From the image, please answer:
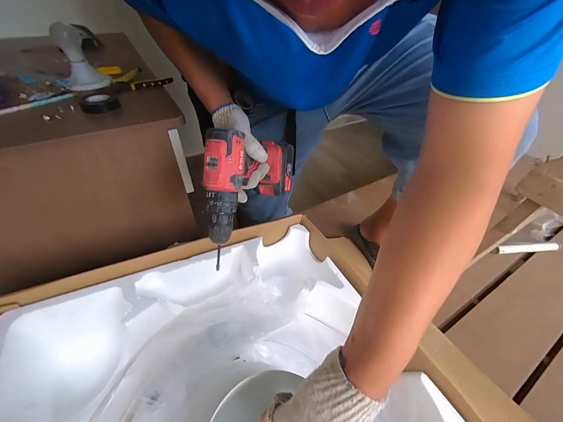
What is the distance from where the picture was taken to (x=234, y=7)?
0.731ft

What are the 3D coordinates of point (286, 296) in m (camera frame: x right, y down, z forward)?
(0.010, 0.178, 0.501)

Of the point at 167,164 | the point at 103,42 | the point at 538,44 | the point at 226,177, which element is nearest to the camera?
the point at 538,44

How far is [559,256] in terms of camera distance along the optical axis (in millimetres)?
742

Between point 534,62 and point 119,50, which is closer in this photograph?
point 534,62

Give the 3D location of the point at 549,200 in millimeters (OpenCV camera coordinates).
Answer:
(461, -19, 414)

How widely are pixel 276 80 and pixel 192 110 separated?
60.8cm

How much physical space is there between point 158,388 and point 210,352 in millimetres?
83

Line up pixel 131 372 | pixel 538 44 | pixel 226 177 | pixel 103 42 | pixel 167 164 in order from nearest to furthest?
pixel 538 44, pixel 226 177, pixel 131 372, pixel 167 164, pixel 103 42

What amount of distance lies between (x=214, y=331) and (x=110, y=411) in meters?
0.17

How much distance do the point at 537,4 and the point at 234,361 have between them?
544 mm

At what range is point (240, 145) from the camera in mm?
343

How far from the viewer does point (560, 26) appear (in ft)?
0.56

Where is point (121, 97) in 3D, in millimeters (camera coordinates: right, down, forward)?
(-333, -237, 502)

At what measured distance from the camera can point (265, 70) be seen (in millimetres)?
307

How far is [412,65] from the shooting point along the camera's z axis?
0.39 metres

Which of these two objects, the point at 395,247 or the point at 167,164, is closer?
the point at 395,247

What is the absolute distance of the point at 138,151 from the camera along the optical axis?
0.46 meters

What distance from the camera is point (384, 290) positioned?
0.24 meters

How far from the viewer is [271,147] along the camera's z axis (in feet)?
1.54

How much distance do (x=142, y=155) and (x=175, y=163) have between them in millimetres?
77

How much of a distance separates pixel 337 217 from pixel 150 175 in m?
0.63

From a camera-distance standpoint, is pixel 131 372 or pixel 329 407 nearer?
pixel 329 407
